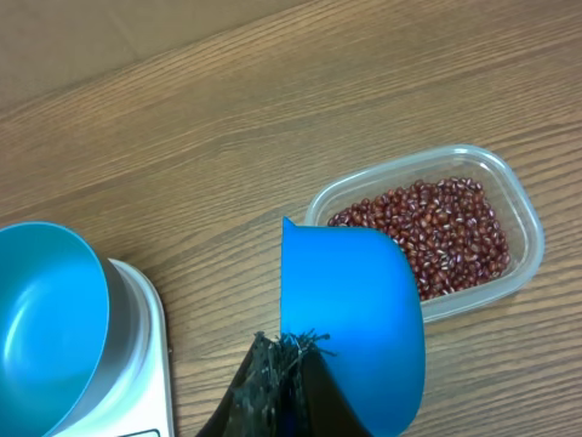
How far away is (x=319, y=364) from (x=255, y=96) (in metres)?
0.40

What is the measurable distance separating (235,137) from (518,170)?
0.910 feet

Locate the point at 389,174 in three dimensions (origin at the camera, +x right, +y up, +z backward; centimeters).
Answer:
(7.7, 3.4, -30.5)

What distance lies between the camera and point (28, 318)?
0.35 m

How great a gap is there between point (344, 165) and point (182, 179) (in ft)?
0.56

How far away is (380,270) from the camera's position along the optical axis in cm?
10.8

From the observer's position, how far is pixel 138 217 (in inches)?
16.32

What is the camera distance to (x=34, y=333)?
34.9 cm

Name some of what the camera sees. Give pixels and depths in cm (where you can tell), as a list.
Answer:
- small blue scoop (353, 308): 10.1 cm
- clear tub (526, 237)
- beans (437, 231): 29.9 cm

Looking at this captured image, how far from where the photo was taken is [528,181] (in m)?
0.34

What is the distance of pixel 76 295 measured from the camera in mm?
352

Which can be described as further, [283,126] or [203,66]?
[203,66]

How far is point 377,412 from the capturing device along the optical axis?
0.314 feet

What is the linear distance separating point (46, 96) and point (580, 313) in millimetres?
623

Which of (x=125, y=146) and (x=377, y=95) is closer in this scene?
(x=377, y=95)

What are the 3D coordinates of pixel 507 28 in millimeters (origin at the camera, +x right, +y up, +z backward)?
(225, 197, -402)

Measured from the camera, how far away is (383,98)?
403 mm

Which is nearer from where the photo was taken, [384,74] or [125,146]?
[384,74]
